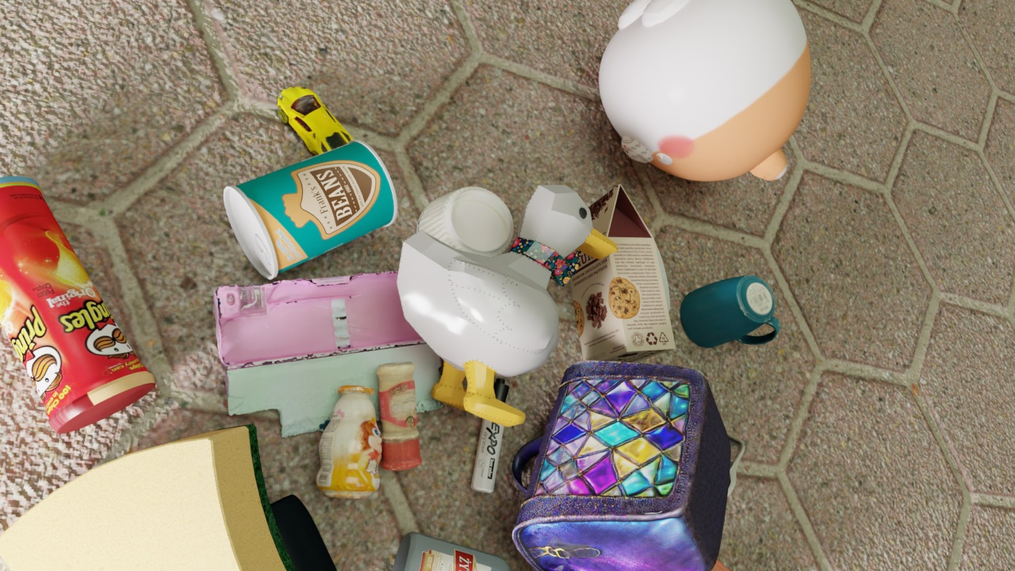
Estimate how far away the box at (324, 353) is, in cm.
76.0
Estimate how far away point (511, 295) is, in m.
0.698
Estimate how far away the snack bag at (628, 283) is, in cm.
89.8
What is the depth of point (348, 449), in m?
0.690
